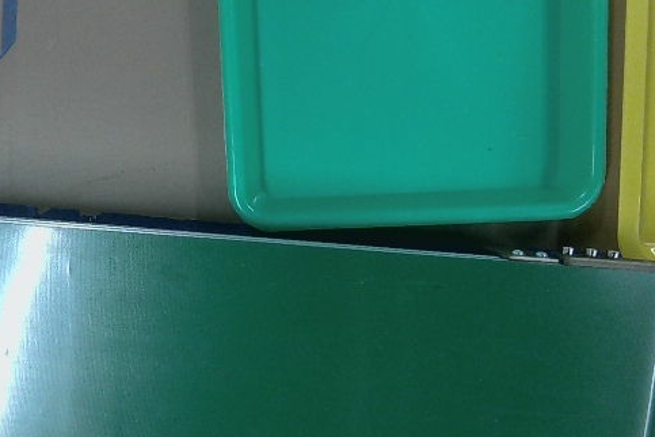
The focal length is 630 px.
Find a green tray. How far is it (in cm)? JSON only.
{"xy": [414, 65], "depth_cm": 43.3}
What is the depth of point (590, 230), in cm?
44.7
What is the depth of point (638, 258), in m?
0.42
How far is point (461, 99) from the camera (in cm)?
43.6
